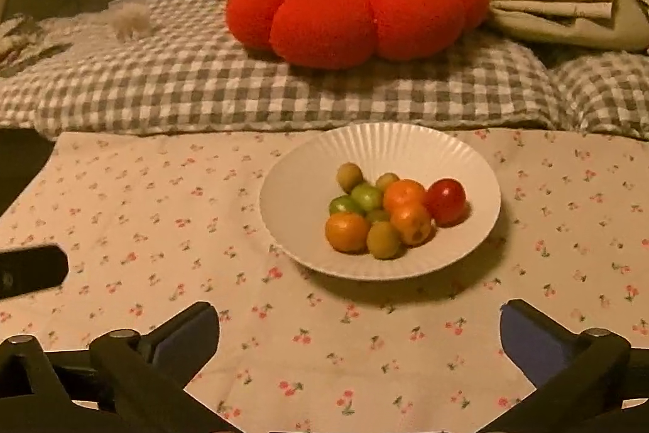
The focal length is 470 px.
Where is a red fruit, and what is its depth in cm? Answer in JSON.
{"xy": [445, 200], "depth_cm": 38.5}
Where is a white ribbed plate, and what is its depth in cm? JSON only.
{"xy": [298, 188], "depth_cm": 43.8}
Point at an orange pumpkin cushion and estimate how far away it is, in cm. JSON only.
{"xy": [323, 10], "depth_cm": 51.0}
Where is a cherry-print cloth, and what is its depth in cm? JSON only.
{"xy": [159, 225], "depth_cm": 44.6}
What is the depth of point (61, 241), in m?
0.433
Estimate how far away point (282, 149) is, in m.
0.534
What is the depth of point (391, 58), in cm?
55.0
